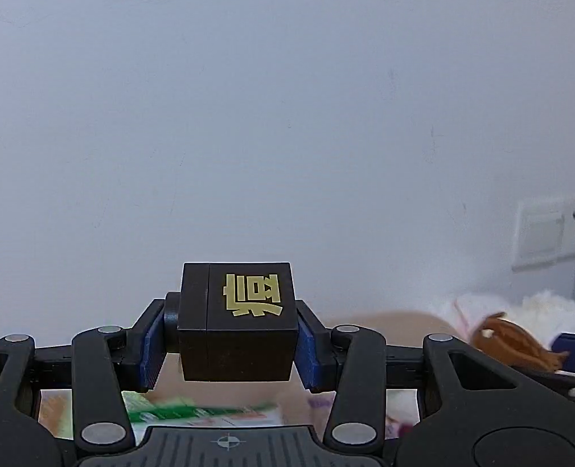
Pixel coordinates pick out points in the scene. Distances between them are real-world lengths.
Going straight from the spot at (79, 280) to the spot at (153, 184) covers 11.9 centimeters.
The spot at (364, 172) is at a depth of 38.1 centimeters.
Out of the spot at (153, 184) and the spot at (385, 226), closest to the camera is the spot at (153, 184).
